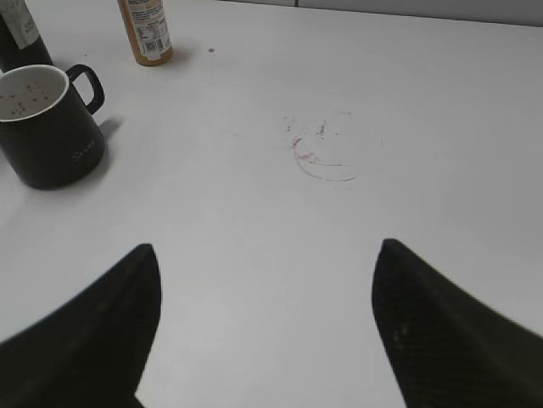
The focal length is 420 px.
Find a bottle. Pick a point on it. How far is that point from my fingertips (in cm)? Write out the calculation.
Where the fingertips would meet: pixel (269, 276), depth: about 12.1 cm
Bottle: pixel (144, 17), depth: about 49.5 cm
Ahead = object depth - fingertip depth = 49.5 - 12.1 = 37.4 cm
Right of the fingertips: about -15.1 cm
Down from the fingertips: about -22.7 cm
Straight-line distance = sqrt(ahead^2 + right^2 + down^2) = sqrt(37.4^2 + (-15.1)^2 + (-22.7)^2) = 46.3 cm
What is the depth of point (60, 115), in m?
0.367
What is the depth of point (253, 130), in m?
0.463
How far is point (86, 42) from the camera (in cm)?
58.2
